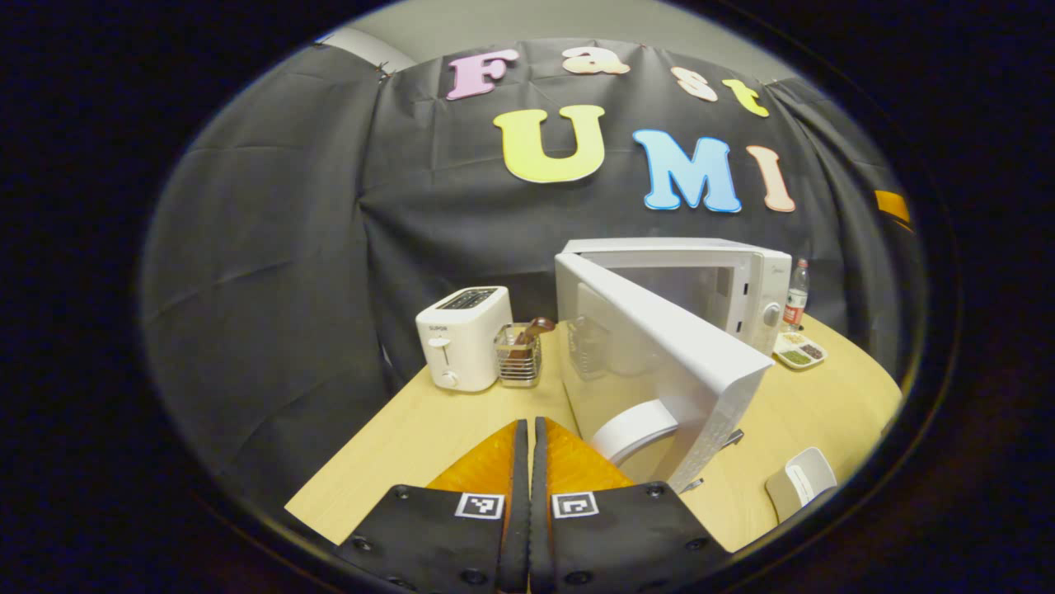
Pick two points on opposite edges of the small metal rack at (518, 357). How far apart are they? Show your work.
Actual size ≈ 8.9 cm
Edge pixels: (495, 356), (540, 353)
Apparent size = √((540 - 495)² + (356 - 353)²) = 45 px
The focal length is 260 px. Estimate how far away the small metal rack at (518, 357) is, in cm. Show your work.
Depth = focal length × actual size / apparent size = 260 × 8.9 / 45 = 51.4 cm
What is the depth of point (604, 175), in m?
0.672
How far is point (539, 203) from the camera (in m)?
0.717
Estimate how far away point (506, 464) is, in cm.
9.1
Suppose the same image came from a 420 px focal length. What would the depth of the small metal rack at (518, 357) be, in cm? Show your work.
Depth = focal length × actual size / apparent size = 420 × 8.9 / 45 = 83.1 cm
